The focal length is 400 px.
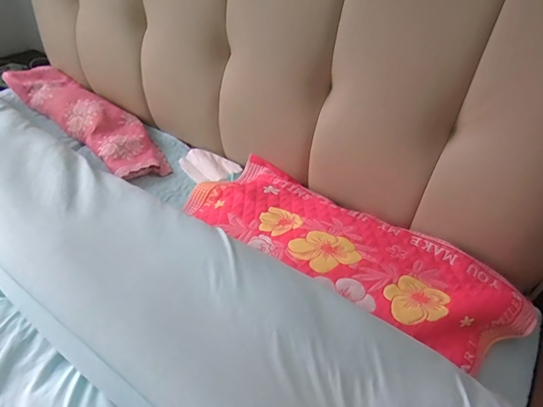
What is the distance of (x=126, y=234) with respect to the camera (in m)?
0.718

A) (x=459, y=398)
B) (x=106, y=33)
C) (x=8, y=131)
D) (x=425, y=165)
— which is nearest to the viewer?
(x=459, y=398)

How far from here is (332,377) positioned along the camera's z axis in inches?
22.47

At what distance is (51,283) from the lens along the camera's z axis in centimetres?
66.0

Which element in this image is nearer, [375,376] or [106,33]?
[375,376]

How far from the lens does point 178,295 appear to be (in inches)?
24.82

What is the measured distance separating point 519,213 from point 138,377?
0.937 m

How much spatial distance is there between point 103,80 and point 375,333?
115.8cm

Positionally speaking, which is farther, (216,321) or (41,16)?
(41,16)

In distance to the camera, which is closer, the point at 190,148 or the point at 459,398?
the point at 459,398

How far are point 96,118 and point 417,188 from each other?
0.958 m

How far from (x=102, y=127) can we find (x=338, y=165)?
0.716 m

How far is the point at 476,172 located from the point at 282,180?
0.468 metres

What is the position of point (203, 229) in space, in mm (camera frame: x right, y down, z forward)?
(-124, 49, 742)

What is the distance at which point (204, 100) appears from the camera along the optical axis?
3.772ft

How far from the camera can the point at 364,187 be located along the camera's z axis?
105.8 cm

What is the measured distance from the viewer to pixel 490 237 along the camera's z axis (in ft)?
3.466

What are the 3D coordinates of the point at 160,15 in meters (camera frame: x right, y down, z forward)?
(-0.289, -0.490, 1.078)

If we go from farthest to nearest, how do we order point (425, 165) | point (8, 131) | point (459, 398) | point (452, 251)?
point (8, 131), point (425, 165), point (452, 251), point (459, 398)

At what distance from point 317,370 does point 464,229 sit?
69.4 centimetres

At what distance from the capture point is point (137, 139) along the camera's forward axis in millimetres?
1209

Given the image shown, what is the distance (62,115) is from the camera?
1289mm

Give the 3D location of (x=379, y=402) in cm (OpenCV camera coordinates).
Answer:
(15.2, 28.2, 55.5)
